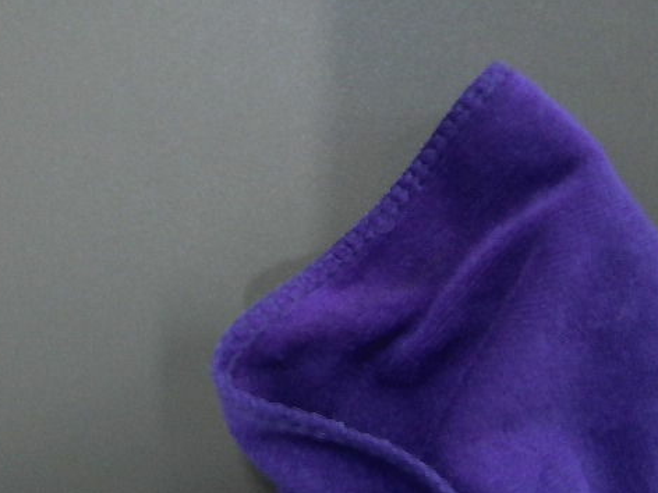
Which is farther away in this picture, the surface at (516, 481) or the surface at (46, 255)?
surface at (46, 255)

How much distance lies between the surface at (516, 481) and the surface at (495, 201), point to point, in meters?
0.062

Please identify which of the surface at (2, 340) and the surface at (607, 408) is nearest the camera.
surface at (607, 408)

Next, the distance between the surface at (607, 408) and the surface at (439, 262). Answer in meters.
0.050

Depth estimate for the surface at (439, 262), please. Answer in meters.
0.153

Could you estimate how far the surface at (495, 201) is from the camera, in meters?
0.149

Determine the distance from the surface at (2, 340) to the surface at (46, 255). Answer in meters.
0.025

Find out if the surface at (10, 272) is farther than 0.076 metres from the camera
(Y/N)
Y.

